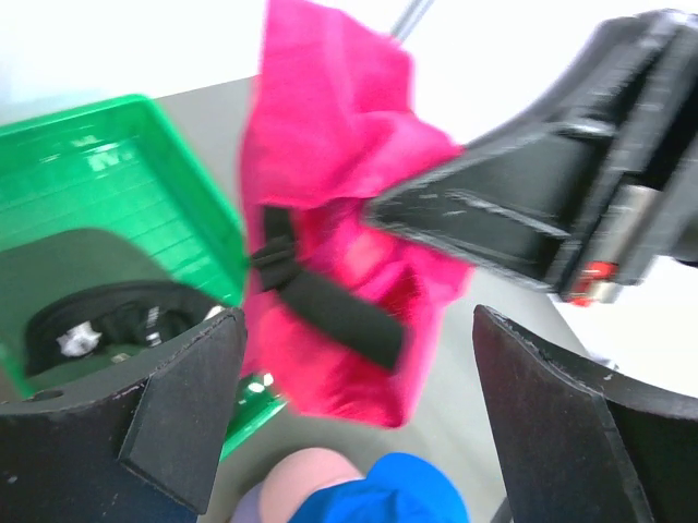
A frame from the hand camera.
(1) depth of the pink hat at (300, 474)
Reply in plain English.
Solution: Looking through the camera, the pink hat at (300, 474) is about 39.6 cm away.
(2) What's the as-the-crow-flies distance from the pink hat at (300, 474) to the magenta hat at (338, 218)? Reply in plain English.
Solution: The Euclidean distance from the pink hat at (300, 474) to the magenta hat at (338, 218) measures 31.2 cm.
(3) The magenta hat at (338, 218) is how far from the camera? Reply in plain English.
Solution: The range from the camera to the magenta hat at (338, 218) is 17.7 cm.
